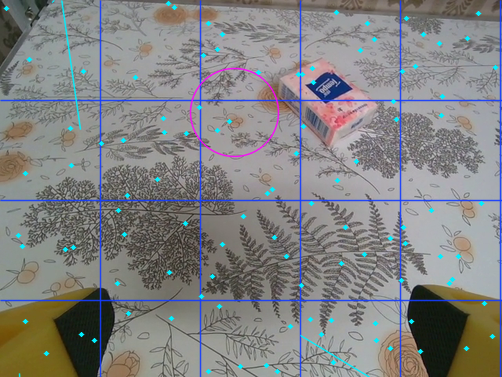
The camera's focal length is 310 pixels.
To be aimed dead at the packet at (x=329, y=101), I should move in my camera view up.
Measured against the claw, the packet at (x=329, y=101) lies right.
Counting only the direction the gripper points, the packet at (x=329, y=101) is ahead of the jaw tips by 8 inches.
